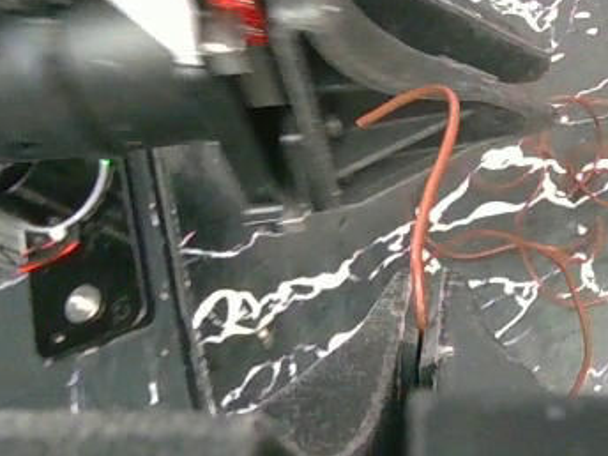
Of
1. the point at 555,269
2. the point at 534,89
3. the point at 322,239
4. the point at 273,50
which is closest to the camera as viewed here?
the point at 273,50

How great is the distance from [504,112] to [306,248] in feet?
0.653

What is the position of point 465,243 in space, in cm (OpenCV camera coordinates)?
(8.2, 0.8, 38.1)

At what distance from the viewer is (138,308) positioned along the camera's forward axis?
0.444 m

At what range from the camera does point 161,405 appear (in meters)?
0.428

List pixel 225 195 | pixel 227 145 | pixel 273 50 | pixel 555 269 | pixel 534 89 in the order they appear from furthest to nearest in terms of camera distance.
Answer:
pixel 225 195, pixel 534 89, pixel 555 269, pixel 227 145, pixel 273 50

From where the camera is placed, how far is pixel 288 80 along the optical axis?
0.184 metres

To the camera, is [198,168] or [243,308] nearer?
[243,308]

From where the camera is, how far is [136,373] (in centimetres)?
43.9

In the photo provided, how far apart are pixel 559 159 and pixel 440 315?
0.282 m

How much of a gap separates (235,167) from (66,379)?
10.96 inches

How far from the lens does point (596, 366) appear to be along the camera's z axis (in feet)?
1.104

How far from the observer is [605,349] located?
0.337 metres

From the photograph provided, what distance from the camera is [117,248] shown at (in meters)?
0.462

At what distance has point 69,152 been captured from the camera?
0.225 metres

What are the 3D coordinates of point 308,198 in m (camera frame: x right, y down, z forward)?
(0.002, -0.009, 0.240)

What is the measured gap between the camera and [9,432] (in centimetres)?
3.7

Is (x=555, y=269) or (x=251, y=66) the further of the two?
(x=555, y=269)

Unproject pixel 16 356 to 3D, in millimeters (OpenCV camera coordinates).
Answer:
(-156, 71, 473)

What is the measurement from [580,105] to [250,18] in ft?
0.829

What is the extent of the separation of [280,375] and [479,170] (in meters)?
0.146

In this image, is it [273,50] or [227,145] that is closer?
[273,50]

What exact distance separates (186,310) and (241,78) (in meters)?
0.260
